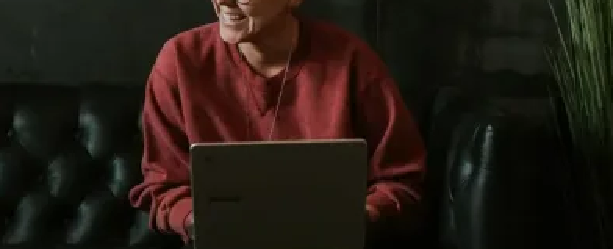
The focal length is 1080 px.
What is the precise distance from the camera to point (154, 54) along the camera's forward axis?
281 cm

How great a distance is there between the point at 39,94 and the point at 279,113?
0.67m

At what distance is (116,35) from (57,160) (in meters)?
0.49

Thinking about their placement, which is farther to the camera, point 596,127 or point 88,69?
point 88,69

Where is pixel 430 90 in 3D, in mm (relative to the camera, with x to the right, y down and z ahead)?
(288, -80, 2520)

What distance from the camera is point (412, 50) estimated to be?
9.24ft

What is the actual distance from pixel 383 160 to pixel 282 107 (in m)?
0.22

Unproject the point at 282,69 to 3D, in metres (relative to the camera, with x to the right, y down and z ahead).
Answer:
(-0.05, -0.11, 2.11)

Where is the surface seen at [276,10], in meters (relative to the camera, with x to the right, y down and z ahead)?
(-0.06, -0.22, 2.05)

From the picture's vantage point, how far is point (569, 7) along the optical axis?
230 centimetres

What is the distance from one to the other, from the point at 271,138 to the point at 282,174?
14.4 inches

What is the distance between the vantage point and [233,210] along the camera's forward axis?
174cm

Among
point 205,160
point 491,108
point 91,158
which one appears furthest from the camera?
point 91,158

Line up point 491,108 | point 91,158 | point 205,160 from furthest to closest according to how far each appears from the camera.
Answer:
1. point 91,158
2. point 491,108
3. point 205,160

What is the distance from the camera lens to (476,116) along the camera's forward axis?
6.58 feet

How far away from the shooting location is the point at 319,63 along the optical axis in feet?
6.93

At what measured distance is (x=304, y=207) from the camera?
1742mm

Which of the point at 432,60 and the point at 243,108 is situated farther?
the point at 432,60

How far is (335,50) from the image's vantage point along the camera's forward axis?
2126 mm

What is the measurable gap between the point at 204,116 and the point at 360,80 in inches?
12.3

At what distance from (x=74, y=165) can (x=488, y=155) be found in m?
0.99

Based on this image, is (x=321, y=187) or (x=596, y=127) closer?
(x=321, y=187)

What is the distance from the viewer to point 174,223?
1.97 meters
